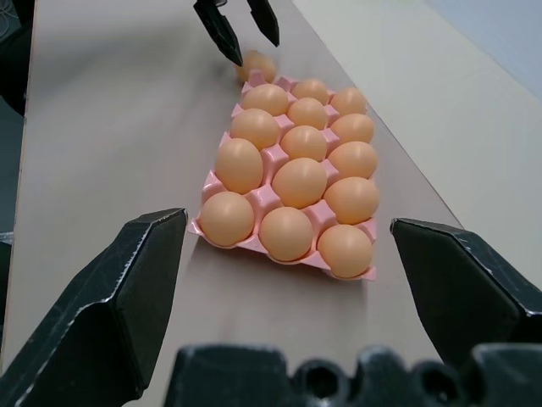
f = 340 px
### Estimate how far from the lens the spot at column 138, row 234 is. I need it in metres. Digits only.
0.073

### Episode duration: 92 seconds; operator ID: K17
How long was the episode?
The episode lasted 92 seconds.

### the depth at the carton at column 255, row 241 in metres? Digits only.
0.228

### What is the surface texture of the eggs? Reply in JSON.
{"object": "eggs", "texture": "smooth"}

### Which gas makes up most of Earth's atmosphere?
Nitrogen

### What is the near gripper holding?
The near gripper isn't holding anything; its jaws are open.

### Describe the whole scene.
A pink carton filled with light brown eggs sits on a pale grey surface. Open black gripper jaws frame the view at the bottom, and another pair of black fingertips reaches in from the top. One more egg is at the far end of the carton, near those fingertips.

